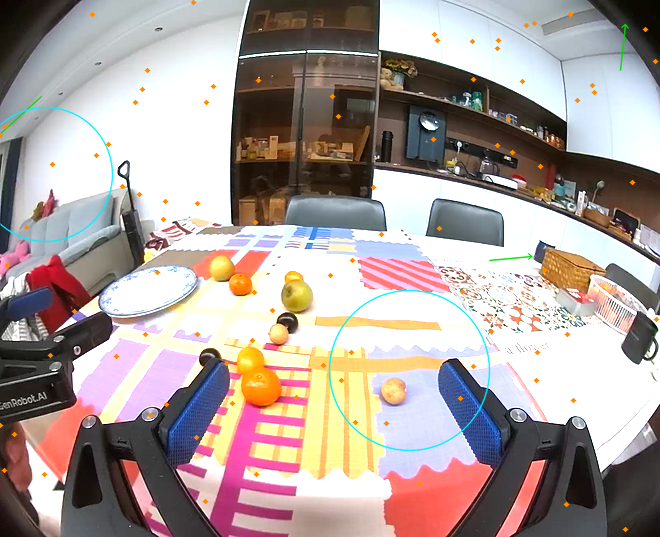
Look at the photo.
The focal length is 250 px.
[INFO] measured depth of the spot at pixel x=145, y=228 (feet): 5.7
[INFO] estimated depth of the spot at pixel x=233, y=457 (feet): 0.6
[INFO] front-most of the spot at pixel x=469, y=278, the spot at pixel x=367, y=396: spot at pixel x=367, y=396
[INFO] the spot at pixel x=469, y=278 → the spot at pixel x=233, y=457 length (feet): 2.0
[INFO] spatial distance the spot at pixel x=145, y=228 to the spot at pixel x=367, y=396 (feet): 7.7
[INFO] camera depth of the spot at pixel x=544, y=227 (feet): 4.3
